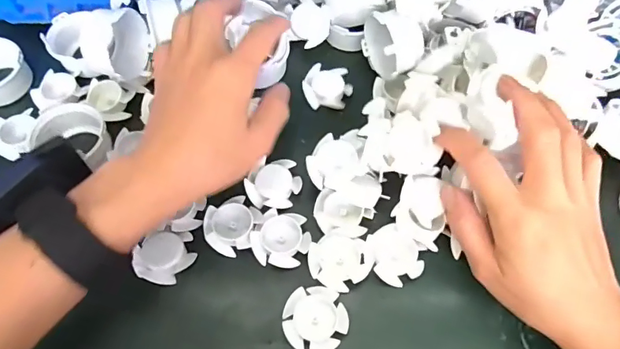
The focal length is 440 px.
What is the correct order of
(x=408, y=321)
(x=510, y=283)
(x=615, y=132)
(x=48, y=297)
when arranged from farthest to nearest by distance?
(x=615, y=132)
(x=408, y=321)
(x=510, y=283)
(x=48, y=297)

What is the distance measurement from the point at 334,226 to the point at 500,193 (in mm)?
112

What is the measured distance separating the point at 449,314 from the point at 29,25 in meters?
0.416

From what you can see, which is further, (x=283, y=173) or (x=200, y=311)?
(x=283, y=173)

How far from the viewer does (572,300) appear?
0.250 meters

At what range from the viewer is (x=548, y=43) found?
13.91 inches

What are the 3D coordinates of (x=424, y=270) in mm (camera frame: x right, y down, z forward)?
(78, 66, 304)

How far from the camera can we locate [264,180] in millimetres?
327

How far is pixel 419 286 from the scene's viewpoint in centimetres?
30.1

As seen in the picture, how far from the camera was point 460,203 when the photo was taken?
0.933ft

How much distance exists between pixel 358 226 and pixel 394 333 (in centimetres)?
7.5

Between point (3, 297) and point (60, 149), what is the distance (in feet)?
0.280

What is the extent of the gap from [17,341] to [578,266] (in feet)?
0.979

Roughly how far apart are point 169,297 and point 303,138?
0.154 m

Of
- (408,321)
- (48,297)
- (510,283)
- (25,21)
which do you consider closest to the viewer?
(48,297)

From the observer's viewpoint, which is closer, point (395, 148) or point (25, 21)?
point (395, 148)

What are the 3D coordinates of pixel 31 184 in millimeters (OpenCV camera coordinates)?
(-146, 5, 233)

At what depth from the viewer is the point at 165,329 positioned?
0.296 metres

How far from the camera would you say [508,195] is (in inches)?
10.21

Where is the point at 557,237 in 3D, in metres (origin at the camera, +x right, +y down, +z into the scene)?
(0.141, 0.036, 0.253)

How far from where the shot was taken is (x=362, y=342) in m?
0.287

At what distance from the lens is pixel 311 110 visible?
36.7 cm
